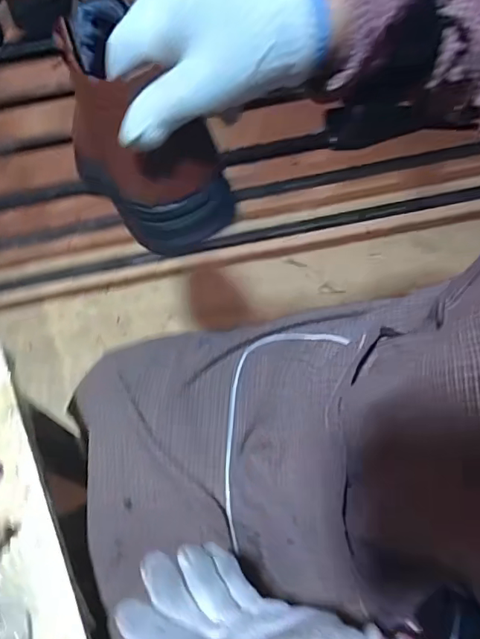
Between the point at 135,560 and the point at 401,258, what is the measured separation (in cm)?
91.7

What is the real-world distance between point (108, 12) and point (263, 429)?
14.46 inches

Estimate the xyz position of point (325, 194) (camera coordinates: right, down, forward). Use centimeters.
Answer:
(18.6, -27.4, 123.3)

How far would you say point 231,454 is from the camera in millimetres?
528

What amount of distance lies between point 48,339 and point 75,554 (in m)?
0.423

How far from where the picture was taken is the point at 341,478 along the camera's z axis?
43.3 cm

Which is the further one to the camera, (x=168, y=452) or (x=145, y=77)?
(x=168, y=452)

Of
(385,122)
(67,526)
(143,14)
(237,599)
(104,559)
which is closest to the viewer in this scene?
(143,14)

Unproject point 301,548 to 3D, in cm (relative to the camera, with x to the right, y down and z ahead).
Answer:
(5.5, 20.9, 47.0)

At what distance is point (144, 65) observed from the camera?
0.320 metres

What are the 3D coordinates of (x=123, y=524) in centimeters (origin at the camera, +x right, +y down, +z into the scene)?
(-11.7, 20.5, 50.3)

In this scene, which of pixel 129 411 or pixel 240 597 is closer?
pixel 240 597

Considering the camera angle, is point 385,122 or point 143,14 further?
point 385,122

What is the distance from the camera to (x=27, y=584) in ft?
1.378

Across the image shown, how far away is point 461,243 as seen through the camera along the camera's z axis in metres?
1.191

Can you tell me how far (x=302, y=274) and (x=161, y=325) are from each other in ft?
1.066

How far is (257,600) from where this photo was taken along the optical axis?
0.349m

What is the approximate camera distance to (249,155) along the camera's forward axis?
1.391 ft

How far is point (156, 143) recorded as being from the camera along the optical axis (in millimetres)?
334

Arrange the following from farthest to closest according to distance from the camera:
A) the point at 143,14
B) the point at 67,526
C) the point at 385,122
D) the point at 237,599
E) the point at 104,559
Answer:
the point at 67,526 > the point at 104,559 > the point at 385,122 > the point at 237,599 > the point at 143,14

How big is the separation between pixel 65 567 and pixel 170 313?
71.4 centimetres

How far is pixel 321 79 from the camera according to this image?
0.365 m

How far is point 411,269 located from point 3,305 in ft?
2.852
